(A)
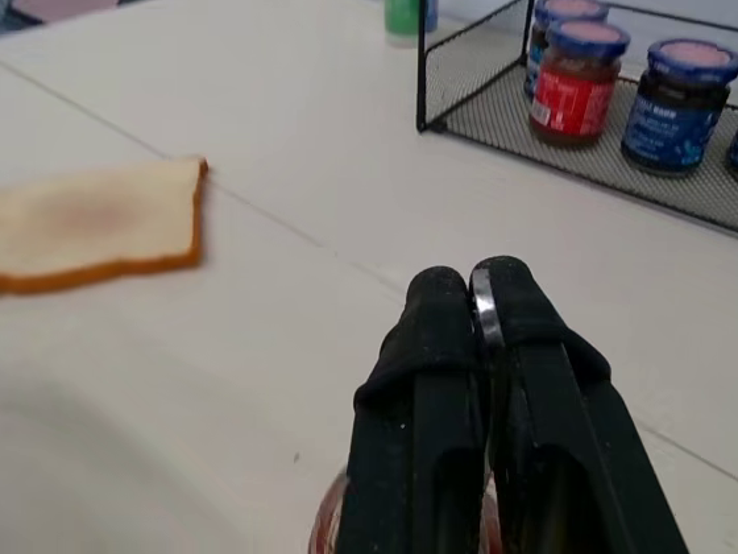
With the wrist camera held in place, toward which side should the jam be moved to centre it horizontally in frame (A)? left
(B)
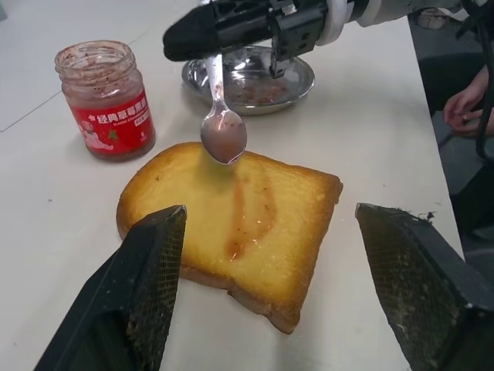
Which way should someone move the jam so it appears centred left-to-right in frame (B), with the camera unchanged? right
